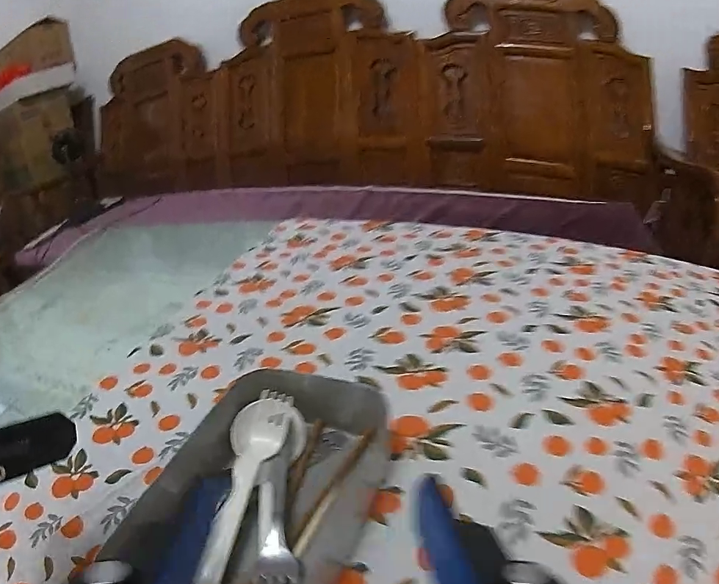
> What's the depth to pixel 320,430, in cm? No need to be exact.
34
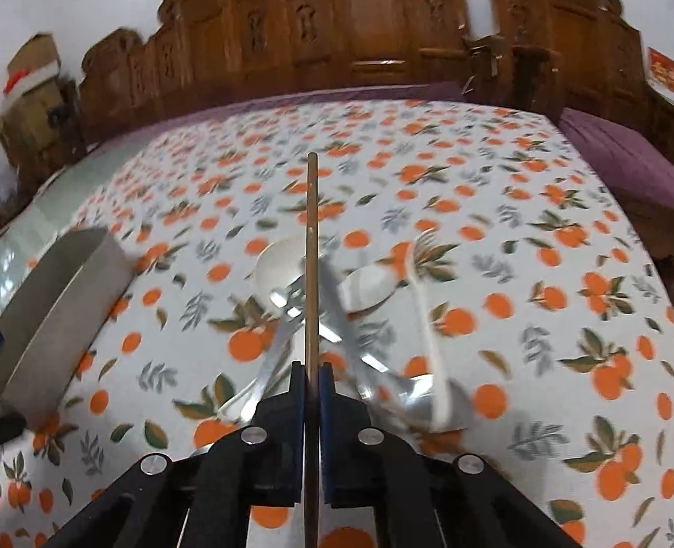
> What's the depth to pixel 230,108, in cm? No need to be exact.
112
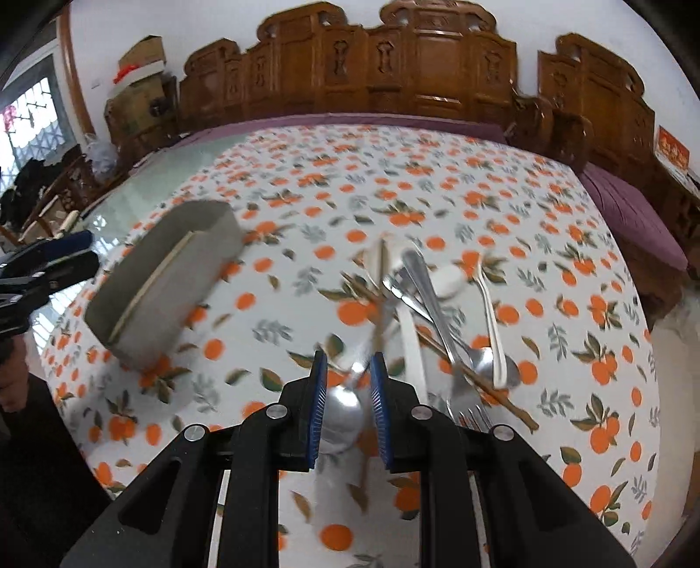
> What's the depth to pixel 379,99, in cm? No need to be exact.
99
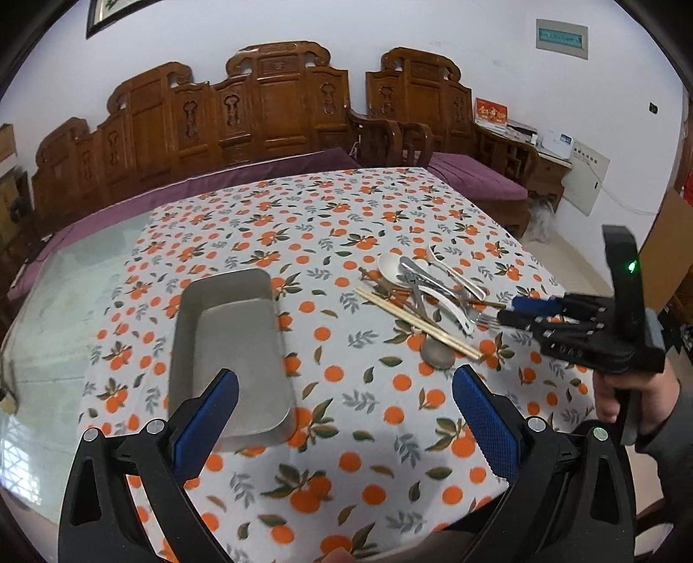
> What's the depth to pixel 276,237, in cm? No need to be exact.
47
